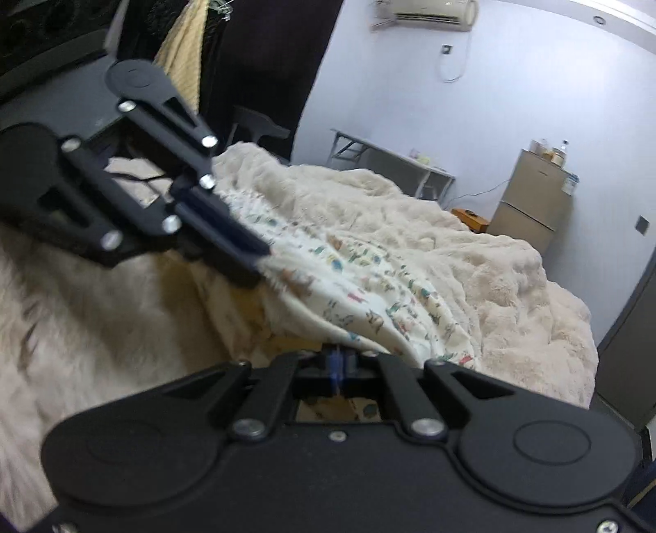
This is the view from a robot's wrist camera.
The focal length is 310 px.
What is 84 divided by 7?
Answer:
It is 12.
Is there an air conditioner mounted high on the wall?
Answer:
Yes, there is one high on the wall.
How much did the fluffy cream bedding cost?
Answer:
I can't tell its price from a photo.
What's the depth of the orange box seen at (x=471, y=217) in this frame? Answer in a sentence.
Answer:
Seen from the camera, the orange box seen at (x=471, y=217) lies at a depth of 1.82 meters.
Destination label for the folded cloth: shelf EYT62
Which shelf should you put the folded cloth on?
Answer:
It should go on shelf EYT62.
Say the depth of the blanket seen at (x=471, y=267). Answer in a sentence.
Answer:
The blanket seen at (x=471, y=267) is at a depth of 0.64 meters.
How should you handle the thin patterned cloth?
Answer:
Grip a fold gently and lift slowly.
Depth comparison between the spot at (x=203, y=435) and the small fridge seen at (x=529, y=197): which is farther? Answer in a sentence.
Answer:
Out of the spot at (x=203, y=435) and the small fridge seen at (x=529, y=197), the one further from the camera is the small fridge seen at (x=529, y=197).
